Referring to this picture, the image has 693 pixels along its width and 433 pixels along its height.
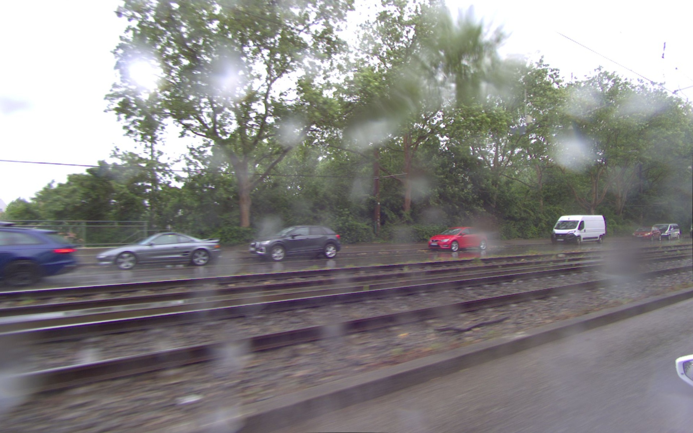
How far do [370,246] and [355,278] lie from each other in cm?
1238

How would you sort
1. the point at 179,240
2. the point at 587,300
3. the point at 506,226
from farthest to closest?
the point at 506,226, the point at 179,240, the point at 587,300

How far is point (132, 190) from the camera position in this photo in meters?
22.3

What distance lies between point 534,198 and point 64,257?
40919 mm

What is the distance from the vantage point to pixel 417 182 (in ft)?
102

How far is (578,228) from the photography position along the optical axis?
29.7 meters

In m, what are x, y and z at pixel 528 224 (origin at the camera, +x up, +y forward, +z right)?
(-0.54, 35.66, 18.01)

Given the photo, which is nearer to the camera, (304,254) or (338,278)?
(338,278)

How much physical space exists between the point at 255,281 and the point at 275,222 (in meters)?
13.9

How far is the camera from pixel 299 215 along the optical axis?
892 inches

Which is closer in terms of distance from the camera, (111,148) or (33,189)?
(33,189)

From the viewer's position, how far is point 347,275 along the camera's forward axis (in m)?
8.03

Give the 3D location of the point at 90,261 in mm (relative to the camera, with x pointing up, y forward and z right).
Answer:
(-1067, 9339, -6806)

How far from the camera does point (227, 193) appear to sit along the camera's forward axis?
755 inches

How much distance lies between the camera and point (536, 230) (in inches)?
1474

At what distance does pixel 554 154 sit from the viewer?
33.0 metres

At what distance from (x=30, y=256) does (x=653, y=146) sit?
190 ft

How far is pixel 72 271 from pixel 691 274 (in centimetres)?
1648

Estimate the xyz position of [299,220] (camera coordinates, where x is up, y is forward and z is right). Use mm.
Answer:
(-91, 22503, -3169)

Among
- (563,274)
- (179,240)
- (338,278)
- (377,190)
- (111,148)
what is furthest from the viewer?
(377,190)

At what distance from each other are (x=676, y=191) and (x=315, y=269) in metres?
82.1

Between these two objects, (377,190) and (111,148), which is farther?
(377,190)

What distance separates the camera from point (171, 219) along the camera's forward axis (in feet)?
77.1
